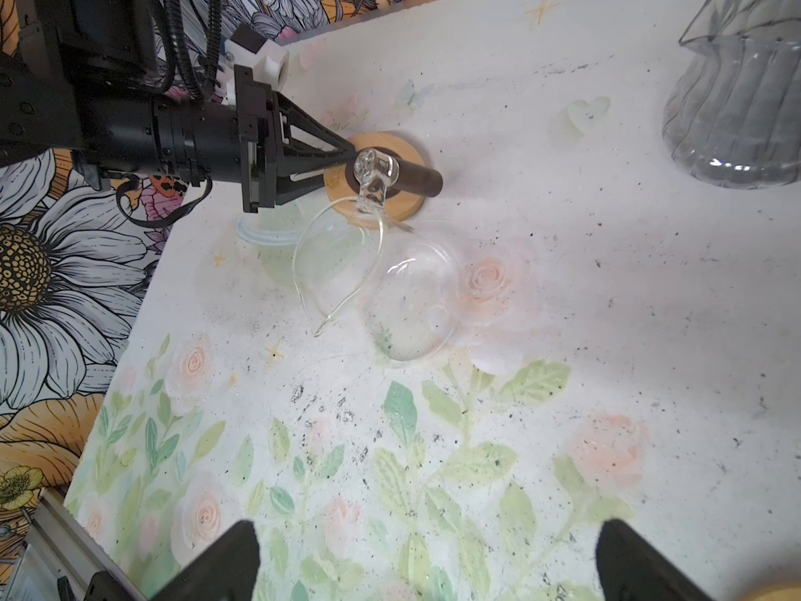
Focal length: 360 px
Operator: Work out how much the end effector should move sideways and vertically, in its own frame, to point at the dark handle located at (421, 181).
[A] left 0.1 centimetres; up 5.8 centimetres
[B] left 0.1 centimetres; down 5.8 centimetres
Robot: A
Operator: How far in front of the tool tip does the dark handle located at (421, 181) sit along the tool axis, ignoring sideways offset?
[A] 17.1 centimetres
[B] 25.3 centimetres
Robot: B
